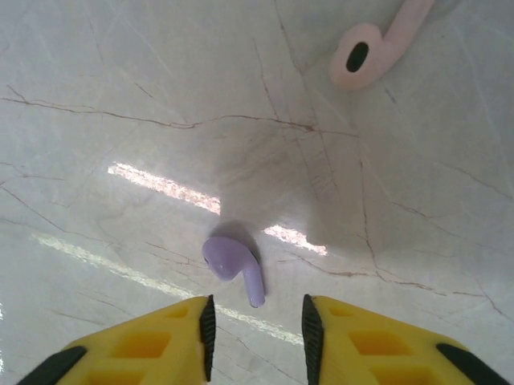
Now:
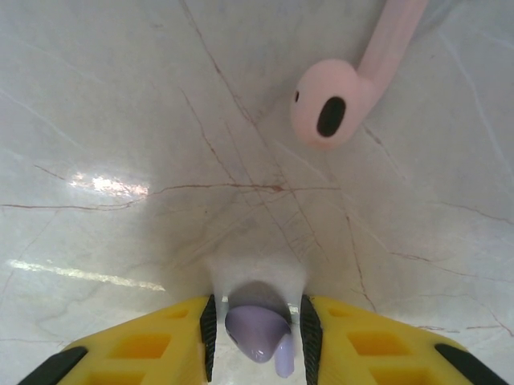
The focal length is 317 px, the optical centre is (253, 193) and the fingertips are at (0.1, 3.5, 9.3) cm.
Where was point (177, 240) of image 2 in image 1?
[223, 162]
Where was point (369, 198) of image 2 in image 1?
[381, 149]
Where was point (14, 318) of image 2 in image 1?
[82, 212]
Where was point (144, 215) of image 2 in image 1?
[203, 136]
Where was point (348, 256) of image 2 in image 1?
[357, 200]
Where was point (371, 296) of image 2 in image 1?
[372, 243]
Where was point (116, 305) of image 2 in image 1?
[163, 214]
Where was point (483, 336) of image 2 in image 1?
[468, 304]
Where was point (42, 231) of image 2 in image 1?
[124, 138]
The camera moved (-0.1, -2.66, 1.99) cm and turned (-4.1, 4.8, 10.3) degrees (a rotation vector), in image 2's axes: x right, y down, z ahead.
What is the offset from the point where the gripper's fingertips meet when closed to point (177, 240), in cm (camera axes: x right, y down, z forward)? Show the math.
In image 1: (223, 162)
Lens distortion: small
With the camera's turn undone = (223, 162) rotated by (4.1, -4.8, -10.3) degrees = (188, 147)
Disparity in y = 147 - 240 = -93 px
Pixels from centre = 147 - 193 = -46 px
Depth = (focal length * move down - pixels from centre * move ahead) / disparity = (317 * (-2.66) - (-46) * 1.99) / (-93) = (-843.22 - (-91.54)) / (-93) = -751.68 / (-93) = 8.1 cm
Right of the camera = (x - centre x) * depth / focal length = (177 - 253) * 8.1 / 317 = -1.9 cm
Down from the camera = (y - centre y) * depth / focal length = (240 - 193) * 8.1 / 317 = 1.2 cm
From the fingertips = (right, down, depth) - fingertips = (-1.9, 1.2, 8.1) - (0.1, 3.5, 9.3) = (-2.0, -2.3, -1.2) cm
Would the fingertips close on that exact spot? no
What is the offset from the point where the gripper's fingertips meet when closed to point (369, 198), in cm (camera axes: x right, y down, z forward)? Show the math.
In image 1: (381, 149)
Lens distortion: small
With the camera's turn undone = (381, 149) rotated by (4.1, -4.8, -10.3) degrees = (341, 108)
Disparity in y = 108 - 198 = -90 px
Pixels from centre = 108 - 193 = -85 px
Depth = (focal length * move down - pixels from centre * move ahead) / disparity = (317 * (-2.66) - (-85) * 1.99) / (-90) = (-843.22 - (-169.15)) / (-90) = -674.07 / (-90) = 7.5 cm
Right of the camera = (x - centre x) * depth / focal length = (369 - 253) * 7.5 / 317 = 2.7 cm
Down from the camera = (y - centre y) * depth / focal length = (198 - 193) * 7.5 / 317 = 0.1 cm
From the fingertips = (right, down, depth) - fingertips = (2.7, 0.1, 7.5) - (0.1, 3.5, 9.3) = (2.6, -3.4, -1.8) cm
Would the fingertips close on that exact spot? no
